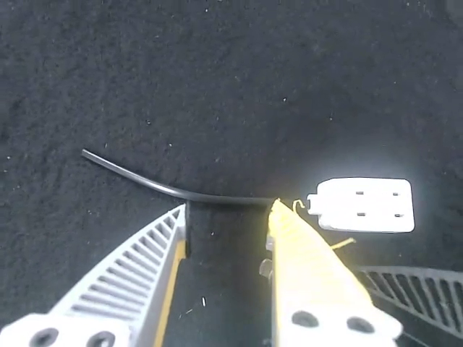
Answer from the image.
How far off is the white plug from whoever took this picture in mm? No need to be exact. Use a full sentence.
The white plug lies at roughly 179 millimetres from the camera.
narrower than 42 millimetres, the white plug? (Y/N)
Y
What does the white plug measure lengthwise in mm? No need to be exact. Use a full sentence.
The real-world length of the white plug comes to approximately 56 millimetres.
